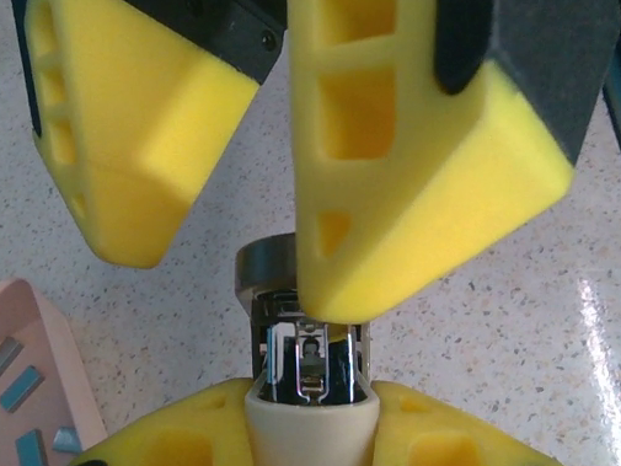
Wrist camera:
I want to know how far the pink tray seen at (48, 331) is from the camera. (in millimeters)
268 mm
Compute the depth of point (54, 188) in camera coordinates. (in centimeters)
38.6 cm
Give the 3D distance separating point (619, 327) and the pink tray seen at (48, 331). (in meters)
0.312 m
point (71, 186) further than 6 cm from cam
yes
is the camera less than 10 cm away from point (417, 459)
yes
